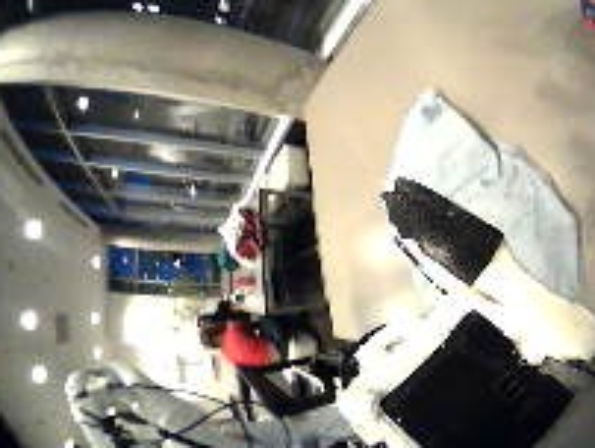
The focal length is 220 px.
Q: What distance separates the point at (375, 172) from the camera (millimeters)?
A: 519mm.
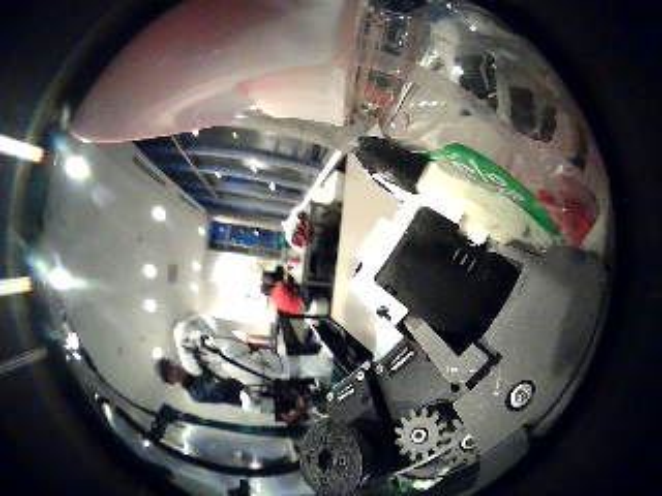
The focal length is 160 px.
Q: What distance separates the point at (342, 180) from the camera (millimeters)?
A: 2126mm.
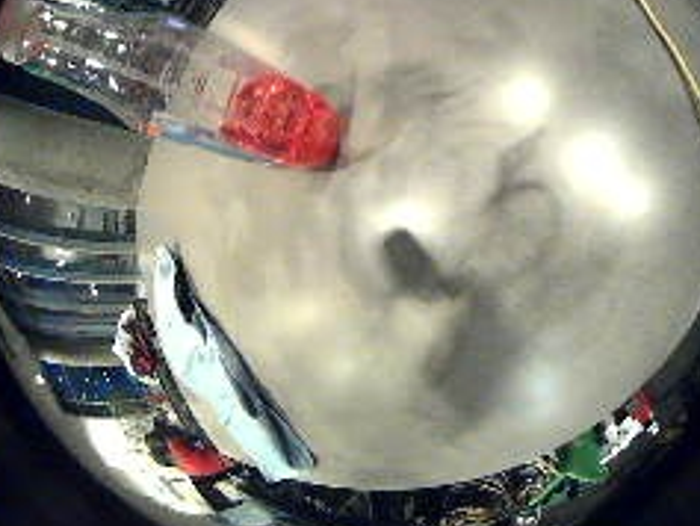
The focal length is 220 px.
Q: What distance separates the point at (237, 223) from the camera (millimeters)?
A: 236mm.
